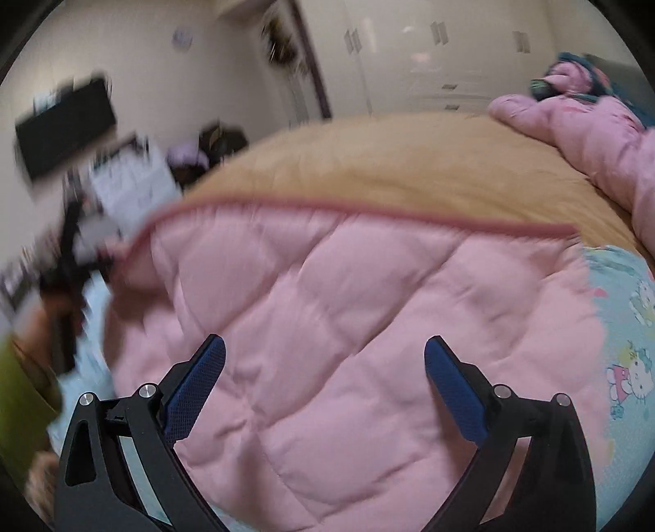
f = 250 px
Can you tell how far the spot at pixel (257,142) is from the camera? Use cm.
About 265 cm
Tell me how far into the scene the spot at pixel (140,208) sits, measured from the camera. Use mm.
About 1251 mm
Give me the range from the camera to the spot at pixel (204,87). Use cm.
About 180 cm
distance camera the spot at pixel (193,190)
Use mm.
About 886 mm
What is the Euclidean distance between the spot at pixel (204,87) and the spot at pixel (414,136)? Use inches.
About 89 in
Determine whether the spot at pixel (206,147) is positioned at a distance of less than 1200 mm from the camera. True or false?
False
